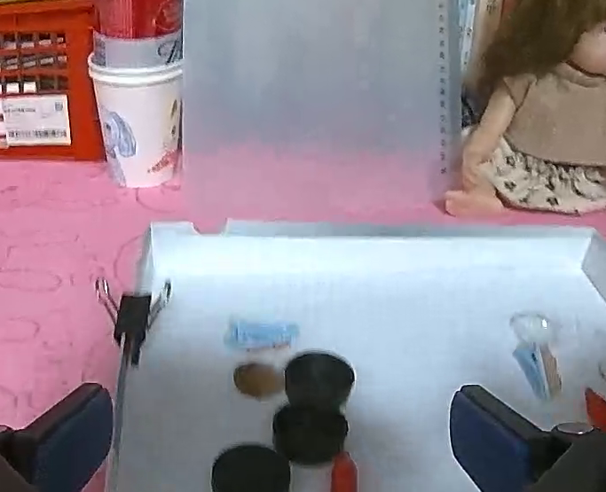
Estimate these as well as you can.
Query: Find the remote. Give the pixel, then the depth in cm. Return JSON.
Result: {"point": null, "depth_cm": null}
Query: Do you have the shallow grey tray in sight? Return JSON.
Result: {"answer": true}
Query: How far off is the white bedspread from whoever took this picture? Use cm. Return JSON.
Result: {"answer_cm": null}
